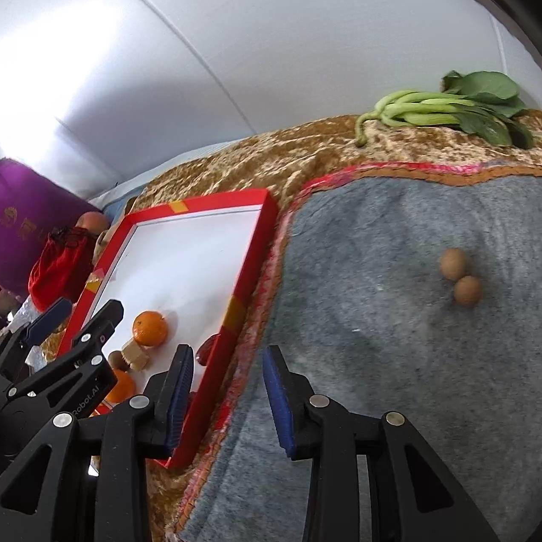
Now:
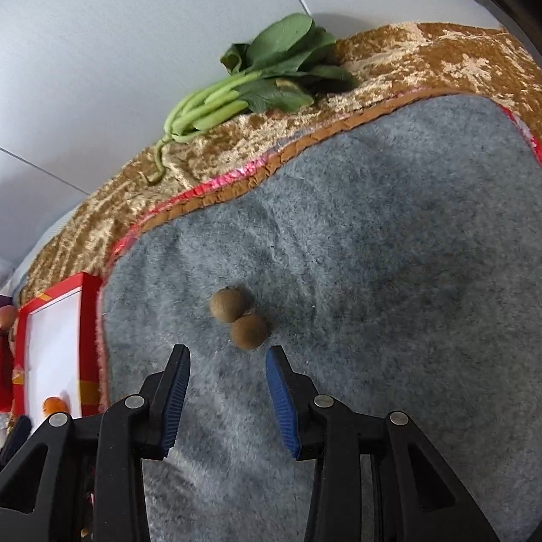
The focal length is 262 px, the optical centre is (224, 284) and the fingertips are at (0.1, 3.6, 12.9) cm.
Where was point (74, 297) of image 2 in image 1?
[237, 215]
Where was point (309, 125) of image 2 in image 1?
[504, 160]
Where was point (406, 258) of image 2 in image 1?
out of view
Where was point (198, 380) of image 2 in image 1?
[403, 329]
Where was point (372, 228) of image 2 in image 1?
out of view
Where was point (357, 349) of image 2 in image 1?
[535, 327]
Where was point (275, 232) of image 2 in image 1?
[491, 222]
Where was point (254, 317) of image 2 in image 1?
[475, 281]
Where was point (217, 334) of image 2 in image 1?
[431, 289]
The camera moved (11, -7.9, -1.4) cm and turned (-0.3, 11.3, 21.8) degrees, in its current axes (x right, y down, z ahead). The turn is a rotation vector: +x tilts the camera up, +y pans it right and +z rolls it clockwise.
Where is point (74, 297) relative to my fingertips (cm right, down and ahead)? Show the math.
Same point in image 1: (237, 215)
Lens distortion: too large to triangulate
Depth ≈ 29.3 cm
Right of the camera ≈ -19.1 cm
Down from the camera ≈ 1.8 cm
Offset = (right, down, depth) - fingertips = (-19.1, 1.8, 29.3) - (0.1, 3.6, 12.9) = (-19.2, -1.8, 16.4) cm
Is that point where the fingertips would close? no
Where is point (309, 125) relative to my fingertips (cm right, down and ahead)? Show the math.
Same point in image 1: (504, 160)
Lens distortion: too large to triangulate
Depth ≈ 16.6 cm
Right of the camera ≈ 6.5 cm
Down from the camera ≈ -12.2 cm
Offset = (right, down, depth) - fingertips = (6.5, -12.2, 16.6) - (0.1, 3.6, 12.9) = (6.4, -15.8, 3.7) cm
Is that point where the fingertips would close? no
